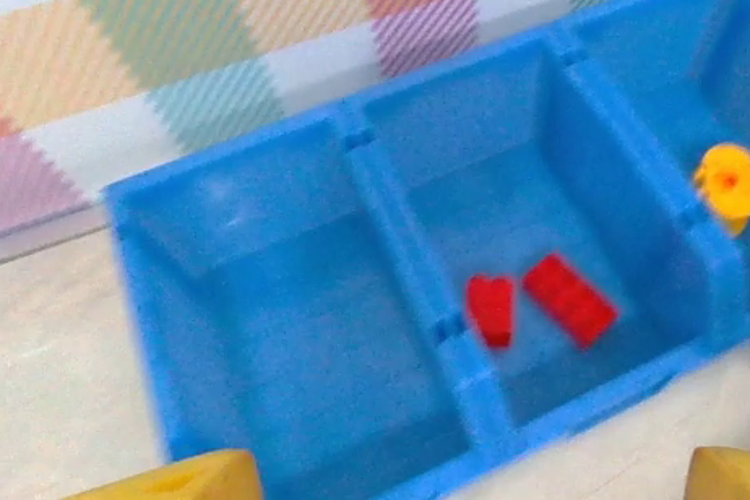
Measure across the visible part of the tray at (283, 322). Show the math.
Real size ≈ 24.4 cm
Edges: (445, 61), (599, 419)
Apparent size = sqrt((599 - 445)^2 + (419 - 61)^2) = 390 px
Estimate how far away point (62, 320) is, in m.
0.461
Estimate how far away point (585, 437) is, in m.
0.414
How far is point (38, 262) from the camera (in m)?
0.484
